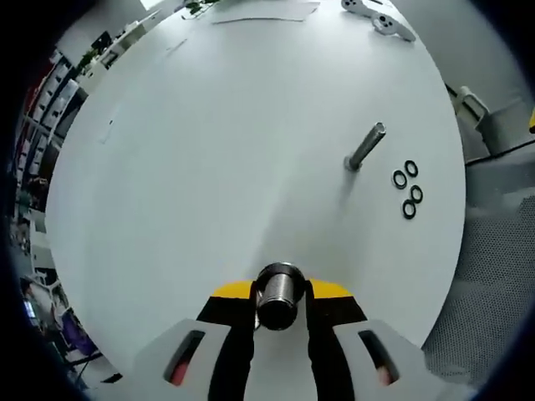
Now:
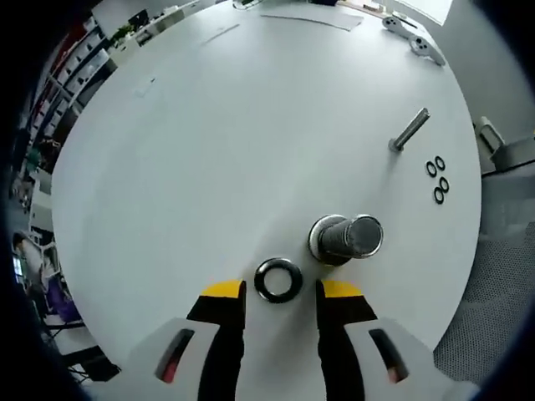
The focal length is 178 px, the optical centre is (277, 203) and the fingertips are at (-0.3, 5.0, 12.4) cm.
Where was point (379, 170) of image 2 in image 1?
[336, 195]
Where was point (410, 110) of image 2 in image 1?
[377, 105]
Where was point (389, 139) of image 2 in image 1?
[344, 156]
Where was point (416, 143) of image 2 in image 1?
[380, 152]
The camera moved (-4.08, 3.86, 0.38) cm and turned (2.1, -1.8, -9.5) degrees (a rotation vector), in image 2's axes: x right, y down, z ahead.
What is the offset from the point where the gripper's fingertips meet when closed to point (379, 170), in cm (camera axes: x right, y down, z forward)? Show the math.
Same point in image 1: (336, 195)
Lens distortion: too large to triangulate
Depth by eye ~ 14.3 cm
Right of the camera ~ 9.5 cm
Down from the camera ~ -3.0 cm
From the fingertips = (right, down, depth) - fingertips = (9.5, -3.0, 14.3) - (-0.3, 5.0, 12.4) = (9.8, -8.0, 1.9) cm
Between the fingers? no
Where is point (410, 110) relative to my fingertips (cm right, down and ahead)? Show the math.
Same point in image 1: (377, 105)
Lens distortion: too large to triangulate
Depth by eye ~ 16.0 cm
Right of the camera ~ 17.4 cm
Down from the camera ~ -12.2 cm
From the fingertips = (right, down, depth) - fingertips = (17.4, -12.2, 16.0) - (-0.3, 5.0, 12.4) = (17.7, -17.2, 3.6) cm
Between the fingers? no
